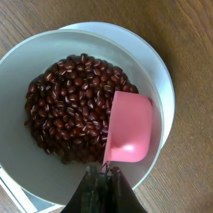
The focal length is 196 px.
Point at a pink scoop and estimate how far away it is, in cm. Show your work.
Pixel: (128, 128)
Edge pixels: (124, 161), (135, 94)
Apparent size = sqrt((135 - 124)**2 + (161 - 94)**2) = 68 px
Real size ~ 4.4 cm
Distance = focal length * real size / apparent size = 196 * 4.4 / 68 = 12.7 cm
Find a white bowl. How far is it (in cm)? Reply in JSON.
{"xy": [13, 140], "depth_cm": 14.9}
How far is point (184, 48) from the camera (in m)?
0.190
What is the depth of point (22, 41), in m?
0.117
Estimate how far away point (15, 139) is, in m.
0.150
